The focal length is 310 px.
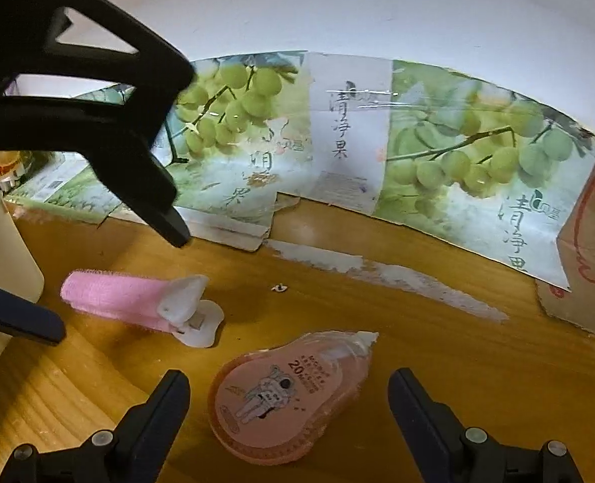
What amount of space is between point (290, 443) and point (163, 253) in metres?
0.151

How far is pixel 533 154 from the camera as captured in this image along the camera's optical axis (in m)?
0.164

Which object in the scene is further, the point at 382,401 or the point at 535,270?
the point at 535,270

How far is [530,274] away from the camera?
16.7cm

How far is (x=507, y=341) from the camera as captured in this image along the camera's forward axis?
0.135 metres

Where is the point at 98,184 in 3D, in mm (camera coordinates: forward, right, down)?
(292, -220, -73)

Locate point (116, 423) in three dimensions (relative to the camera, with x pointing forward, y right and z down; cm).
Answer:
(11.0, -8.7, 8.3)

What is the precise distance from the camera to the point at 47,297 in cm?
17.1

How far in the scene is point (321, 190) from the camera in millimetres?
240

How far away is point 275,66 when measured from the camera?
0.679 feet

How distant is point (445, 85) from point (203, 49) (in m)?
0.185

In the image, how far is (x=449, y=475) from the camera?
0.175 ft

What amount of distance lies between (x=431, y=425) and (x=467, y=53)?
7.94 inches

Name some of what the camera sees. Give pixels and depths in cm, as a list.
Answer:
- pink correction tape dispenser (286, 400): 10.5 cm

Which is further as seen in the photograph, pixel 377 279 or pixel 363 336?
pixel 377 279

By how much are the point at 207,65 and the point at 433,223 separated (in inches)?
8.53

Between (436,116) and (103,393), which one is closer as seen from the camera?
(103,393)

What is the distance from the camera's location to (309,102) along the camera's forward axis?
218 mm
